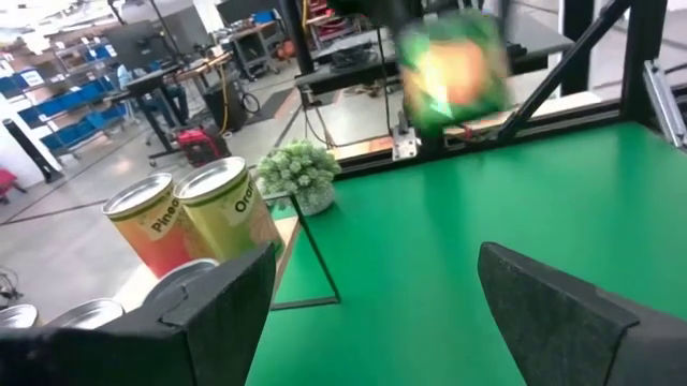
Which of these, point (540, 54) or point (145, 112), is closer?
point (540, 54)

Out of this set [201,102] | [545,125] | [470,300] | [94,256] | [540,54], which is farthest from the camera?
[201,102]

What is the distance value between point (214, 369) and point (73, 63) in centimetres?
657.9

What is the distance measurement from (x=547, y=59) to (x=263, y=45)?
550.7 cm

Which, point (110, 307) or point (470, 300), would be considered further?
point (470, 300)

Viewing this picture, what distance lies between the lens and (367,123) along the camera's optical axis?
11.133 feet

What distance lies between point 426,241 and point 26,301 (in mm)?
3307

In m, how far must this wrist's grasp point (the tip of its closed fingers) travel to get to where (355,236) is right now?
0.491

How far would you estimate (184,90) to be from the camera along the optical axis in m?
4.793

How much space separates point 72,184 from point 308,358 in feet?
19.018

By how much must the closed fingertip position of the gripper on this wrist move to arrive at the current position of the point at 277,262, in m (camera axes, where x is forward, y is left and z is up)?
(0.236, 0.079, -0.046)

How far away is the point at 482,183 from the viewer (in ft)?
2.026

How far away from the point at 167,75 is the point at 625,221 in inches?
196.60

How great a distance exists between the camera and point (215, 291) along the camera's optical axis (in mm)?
71

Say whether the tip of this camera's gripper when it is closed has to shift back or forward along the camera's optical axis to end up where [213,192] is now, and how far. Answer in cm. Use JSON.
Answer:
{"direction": "forward", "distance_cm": 17.9}

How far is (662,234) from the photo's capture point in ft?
1.379

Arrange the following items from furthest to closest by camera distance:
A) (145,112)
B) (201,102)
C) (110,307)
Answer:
(201,102) → (145,112) → (110,307)

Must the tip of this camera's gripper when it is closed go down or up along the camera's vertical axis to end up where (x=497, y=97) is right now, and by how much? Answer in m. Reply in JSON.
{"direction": "up", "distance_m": 0.078}

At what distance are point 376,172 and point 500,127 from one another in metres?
0.268

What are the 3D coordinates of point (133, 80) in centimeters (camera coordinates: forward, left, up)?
(419.6, 259.3, 140.9)

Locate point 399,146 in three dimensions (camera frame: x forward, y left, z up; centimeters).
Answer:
(79.1, -12.1, 11.4)

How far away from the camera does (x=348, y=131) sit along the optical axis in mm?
3376

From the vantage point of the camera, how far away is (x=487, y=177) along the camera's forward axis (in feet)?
2.059

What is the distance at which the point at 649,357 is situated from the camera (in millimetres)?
53

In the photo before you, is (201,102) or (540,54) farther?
(201,102)

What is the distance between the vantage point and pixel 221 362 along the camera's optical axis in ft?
0.235

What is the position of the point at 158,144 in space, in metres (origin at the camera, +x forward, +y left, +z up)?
(4.942, 2.691, 0.749)
